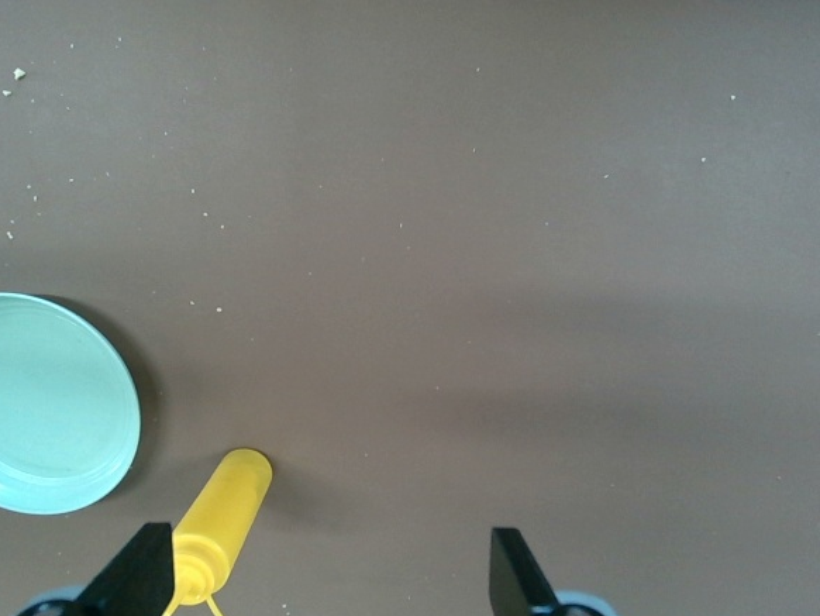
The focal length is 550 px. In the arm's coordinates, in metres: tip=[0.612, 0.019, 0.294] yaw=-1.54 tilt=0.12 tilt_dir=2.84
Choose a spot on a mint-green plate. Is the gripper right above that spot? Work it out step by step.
Mint-green plate: pixel (24, 402)
Spot straight below the gripper: (370, 333)
Offset right in the image ≈ -0.303 m
Offset up in the image ≈ -0.063 m
Image right, in the arm's axes = (cos(yaw), sin(yaw)) = (cos(-1.54), sin(-1.54)) = (0.031, -1.000)
Image up, in the arm's axes = (-sin(yaw), cos(yaw)) = (1.000, 0.031)
Move = offset right · image right + offset up · image up = -0.303 · (0.031, -1.000) + (-0.063) · (1.000, 0.031) = (-0.072, 0.301) m
New position = tip + move = (0.612, 0.019) + (-0.072, 0.301) = (0.540, 0.320) m
Length of the move = √((-0.072)² + 0.301²) = 0.309 m
Lined up (within 0.02 m)? 0.309 ≥ 0.02, so no
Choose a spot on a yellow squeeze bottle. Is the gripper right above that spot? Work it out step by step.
Yellow squeeze bottle: pixel (221, 525)
Spot straight below the gripper: (370, 333)
Offset right in the image ≈ -0.101 m
Offset up in the image ≈ -0.115 m
Image right, in the arm's axes = (cos(yaw), sin(yaw)) = (cos(-1.54), sin(-1.54)) = (0.031, -1.000)
Image up, in the arm's axes = (-sin(yaw), cos(yaw)) = (1.000, 0.031)
Move = offset right · image right + offset up · image up = -0.101 · (0.031, -1.000) + (-0.115) · (1.000, 0.031) = (-0.118, 0.097) m
New position = tip + move = (0.612, 0.019) + (-0.118, 0.097) = (0.494, 0.116) m
Length of the move = √((-0.118)² + 0.097²) = 0.153 m
Lined up (within 0.02 m)? 0.153 ≥ 0.02, so no
